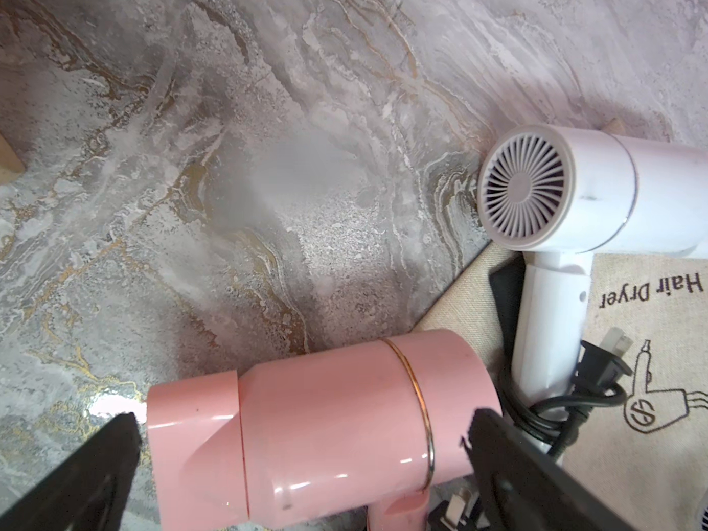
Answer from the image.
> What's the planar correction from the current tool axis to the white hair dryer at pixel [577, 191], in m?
The alignment correction needed for the white hair dryer at pixel [577, 191] in the gripper's own frame is 0.129 m to the right and 0.030 m up.
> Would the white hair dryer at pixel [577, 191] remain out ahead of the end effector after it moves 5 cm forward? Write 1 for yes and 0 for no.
1
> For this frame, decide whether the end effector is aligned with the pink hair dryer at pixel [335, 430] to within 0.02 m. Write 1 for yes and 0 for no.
0
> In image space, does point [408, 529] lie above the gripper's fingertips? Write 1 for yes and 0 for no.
0.
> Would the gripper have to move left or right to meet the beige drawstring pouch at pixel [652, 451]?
For the beige drawstring pouch at pixel [652, 451], it's right.
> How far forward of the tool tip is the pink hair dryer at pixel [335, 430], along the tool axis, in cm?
3.3 cm along the approach axis.
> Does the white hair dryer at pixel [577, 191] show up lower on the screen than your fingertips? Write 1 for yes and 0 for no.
0.
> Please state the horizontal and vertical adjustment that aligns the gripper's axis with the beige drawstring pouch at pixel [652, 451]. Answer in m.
To line the gripper up with the beige drawstring pouch at pixel [652, 451] in its own frame, it should move 0.255 m to the right and 0.160 m down.
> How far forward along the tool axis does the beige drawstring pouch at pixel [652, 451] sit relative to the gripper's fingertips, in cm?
9.5 cm forward.
